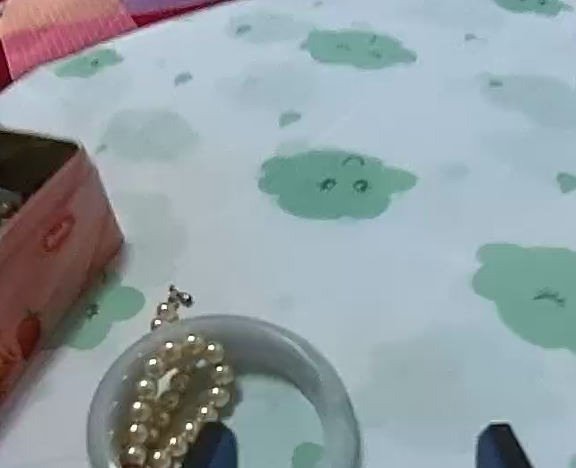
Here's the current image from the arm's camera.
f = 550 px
the surface at column 56, row 365 depth: 7.2 in.
camera depth of the surface at column 477, row 48: 11.3 in.
the surface at column 138, row 1 depth estimate: 29.9 in.
the surface at column 461, row 396 depth: 5.8 in.
more distant of the surface at column 375, row 158 / the surface at column 537, row 374: The surface at column 375, row 158.
3D dist the surface at column 461, row 396 to the surface at column 238, row 72: 9.1 in.
depth at the surface at column 238, row 72: 12.2 in.
